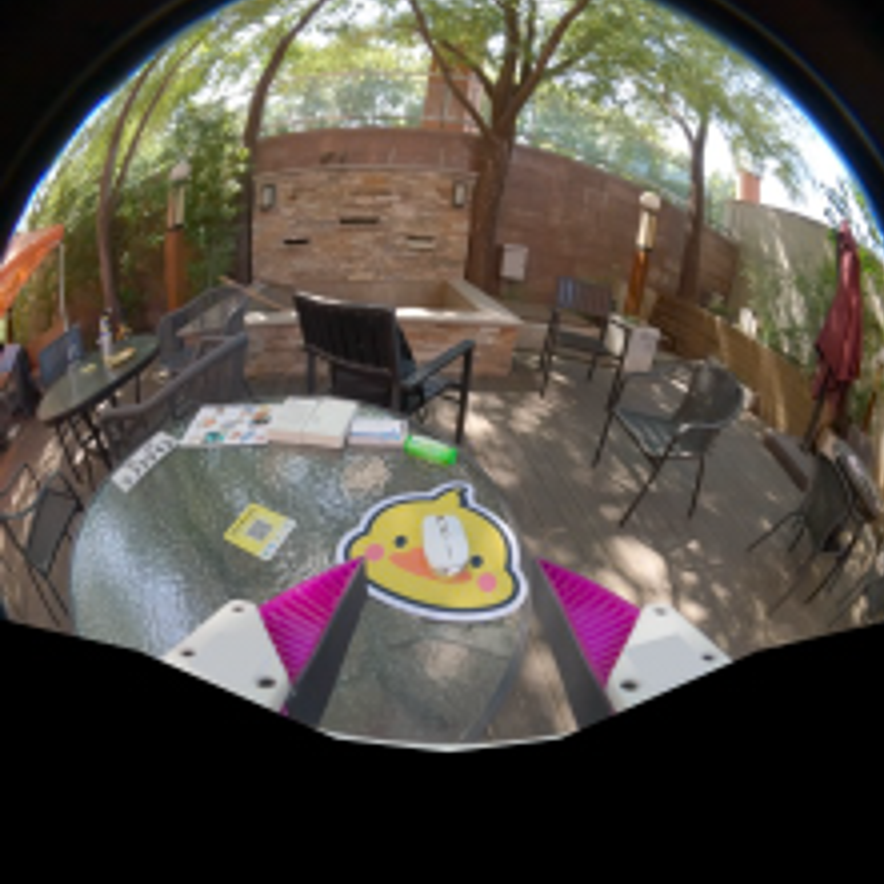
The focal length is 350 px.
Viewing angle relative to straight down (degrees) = 55
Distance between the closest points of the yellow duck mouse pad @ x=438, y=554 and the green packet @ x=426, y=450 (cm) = 5.9
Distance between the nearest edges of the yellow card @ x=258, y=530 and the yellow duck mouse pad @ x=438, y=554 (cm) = 7.7
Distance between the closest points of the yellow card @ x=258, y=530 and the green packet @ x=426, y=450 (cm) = 23.5
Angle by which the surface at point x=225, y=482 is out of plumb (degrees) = 90
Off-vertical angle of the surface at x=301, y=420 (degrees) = 88
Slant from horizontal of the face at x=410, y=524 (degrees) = 3
